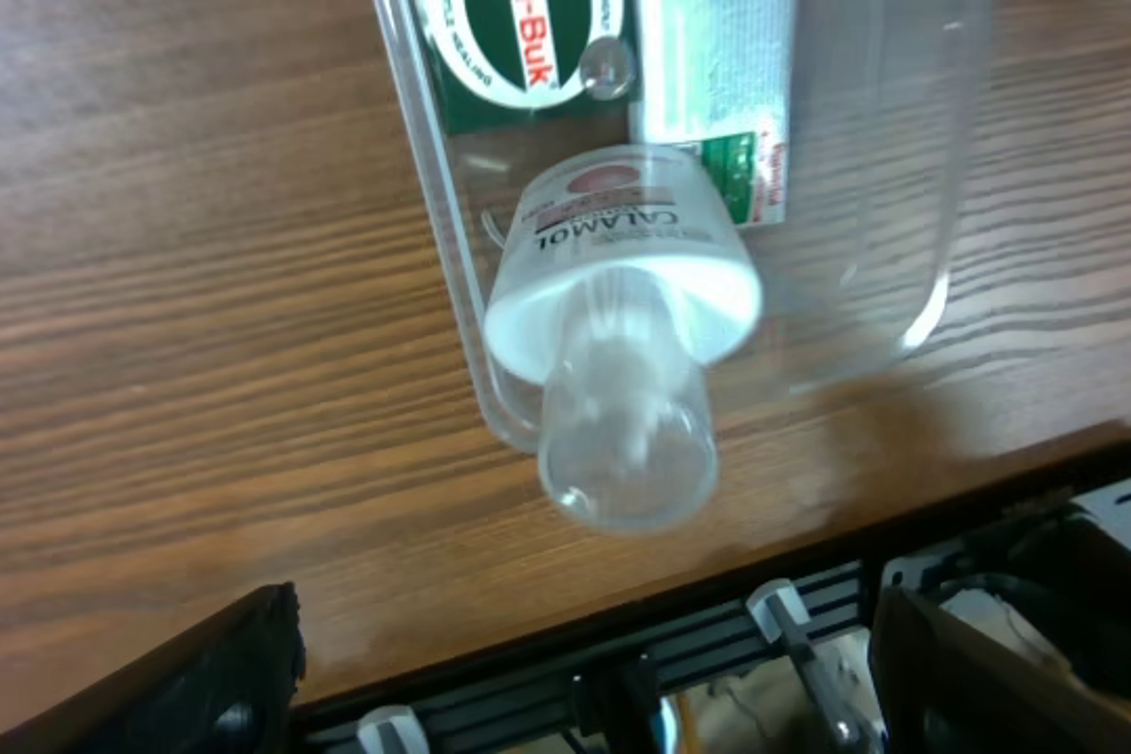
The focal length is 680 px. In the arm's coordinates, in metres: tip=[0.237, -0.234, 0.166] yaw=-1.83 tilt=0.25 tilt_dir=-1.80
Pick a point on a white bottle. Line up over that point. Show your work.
White bottle: at (623, 306)
Spot straight below the gripper: (541, 486)
Gap right in the image ≈ 0.021 m
Gap up in the image ≈ 0.026 m
Image right, in the arm's axes = (cos(yaw), sin(yaw)) = (cos(-1.83), sin(-1.83)) = (-0.256, -0.967)
Image up, in the arm's axes = (-sin(yaw), cos(yaw)) = (0.967, -0.256)
Move = gap right × image right + gap up × image up = 0.021 × (-0.256, -0.967) + 0.026 × (0.967, -0.256) = (0.020, -0.027) m
Target = tip + move = (0.237, -0.234) + (0.020, -0.027) = (0.257, -0.261) m
Distance to move = √(0.020² + (-0.027)²) = 0.034 m
Lined up before moving (within 0.02 m)? 0.034 ≥ 0.02, so no
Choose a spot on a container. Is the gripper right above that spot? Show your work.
Container: at (889, 53)
Spot straight below the gripper: (541, 486)
Gap right in the image ≈ 0.161 m
Gap up in the image ≈ 0.073 m
Image right, in the arm's axes = (cos(yaw), sin(yaw)) = (cos(-1.83), sin(-1.83)) = (-0.256, -0.967)
Image up, in the arm's axes = (-sin(yaw), cos(yaw)) = (0.967, -0.256)
Move = gap right × image right + gap up × image up = 0.161 × (-0.256, -0.967) + 0.073 × (0.967, -0.256) = (0.029, -0.174) m
Target = tip + move = (0.237, -0.234) + (0.029, -0.174) = (0.266, -0.408) m
Distance to move = √(0.029² + (-0.174)²) = 0.176 m
Lined up (within 0.02 m)? 0.176 ≥ 0.02, so no
